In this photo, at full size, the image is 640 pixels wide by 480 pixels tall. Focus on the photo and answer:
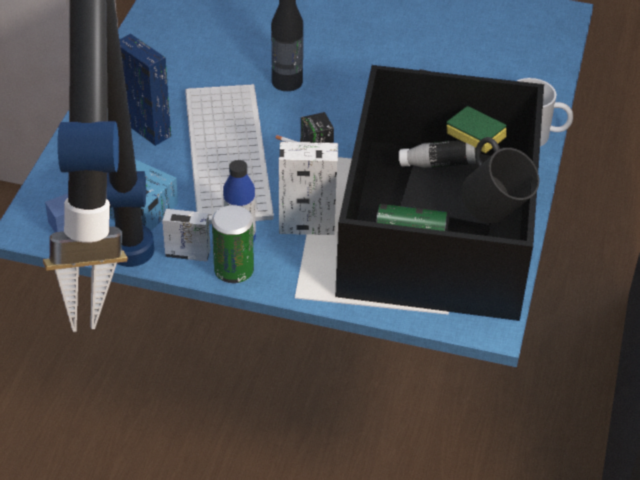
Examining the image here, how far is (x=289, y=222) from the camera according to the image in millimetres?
2342

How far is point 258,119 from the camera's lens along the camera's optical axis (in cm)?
255.8

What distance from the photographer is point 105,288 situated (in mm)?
1698

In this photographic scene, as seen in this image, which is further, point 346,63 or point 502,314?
point 346,63

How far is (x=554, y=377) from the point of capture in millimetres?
3217

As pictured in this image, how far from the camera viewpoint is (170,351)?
324.9 centimetres

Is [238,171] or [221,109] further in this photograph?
[221,109]

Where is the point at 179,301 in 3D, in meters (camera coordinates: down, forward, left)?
(0.149, 3.362, 0.340)

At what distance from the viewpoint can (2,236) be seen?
7.707 feet

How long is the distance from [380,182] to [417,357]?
0.890m

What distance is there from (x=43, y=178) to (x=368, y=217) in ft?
1.898

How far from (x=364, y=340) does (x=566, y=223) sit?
668mm

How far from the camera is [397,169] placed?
2.480m

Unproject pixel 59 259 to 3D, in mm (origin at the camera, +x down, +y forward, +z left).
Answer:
(23, 1641, 307)

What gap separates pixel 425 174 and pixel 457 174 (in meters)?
0.056

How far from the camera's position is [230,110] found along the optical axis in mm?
2569

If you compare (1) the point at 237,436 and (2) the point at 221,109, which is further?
(1) the point at 237,436
